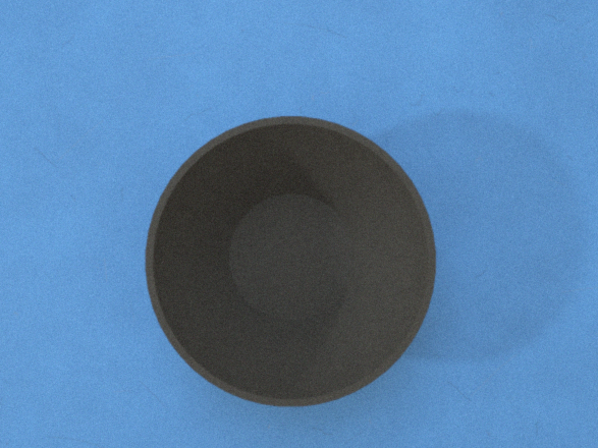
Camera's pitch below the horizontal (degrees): 89°
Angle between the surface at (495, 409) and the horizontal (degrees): 0°
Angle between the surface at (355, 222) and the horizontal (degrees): 53°
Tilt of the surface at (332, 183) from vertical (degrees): 35°
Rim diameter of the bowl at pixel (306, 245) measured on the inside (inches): 4.6in
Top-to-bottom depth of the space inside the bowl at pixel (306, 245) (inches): 1.8in
